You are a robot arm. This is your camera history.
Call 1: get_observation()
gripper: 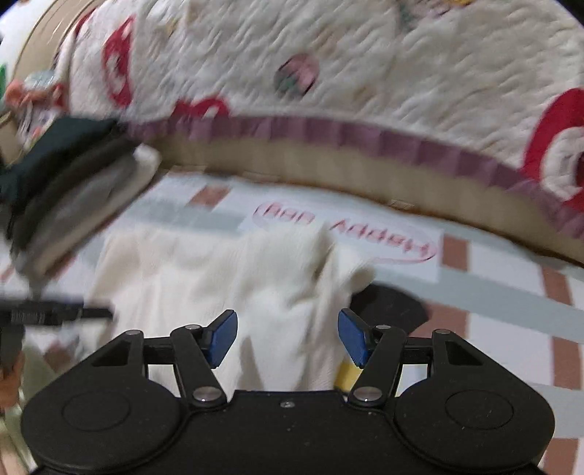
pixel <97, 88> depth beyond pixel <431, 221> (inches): 6.8
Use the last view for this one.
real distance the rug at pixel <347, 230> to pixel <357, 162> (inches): 4.6
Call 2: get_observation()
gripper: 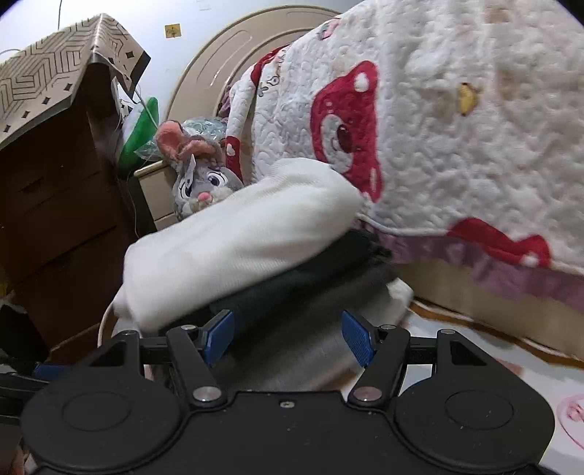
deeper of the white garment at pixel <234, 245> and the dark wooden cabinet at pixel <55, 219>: dark wooden cabinet
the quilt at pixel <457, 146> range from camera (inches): 11.2
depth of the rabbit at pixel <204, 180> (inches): 26.8
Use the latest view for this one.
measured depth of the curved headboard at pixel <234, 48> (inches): 37.6
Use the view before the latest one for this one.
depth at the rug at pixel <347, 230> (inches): 15.0
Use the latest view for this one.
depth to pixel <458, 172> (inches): 11.7
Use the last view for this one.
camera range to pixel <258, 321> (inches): 10.3
